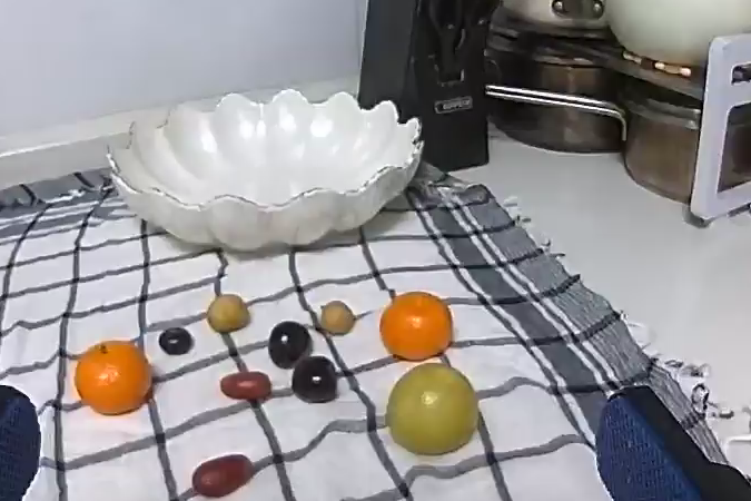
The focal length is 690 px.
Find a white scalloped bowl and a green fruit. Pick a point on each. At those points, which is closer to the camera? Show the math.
White scalloped bowl: pixel (243, 175), depth: about 68.5 cm
Green fruit: pixel (434, 411), depth: about 32.4 cm
Compare the depths: 32.4 < 68.5
Closer to the camera: green fruit
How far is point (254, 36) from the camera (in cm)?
76.1
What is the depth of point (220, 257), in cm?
54.6
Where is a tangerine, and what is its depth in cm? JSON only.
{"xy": [114, 375], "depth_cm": 36.8}
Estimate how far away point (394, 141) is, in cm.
63.7
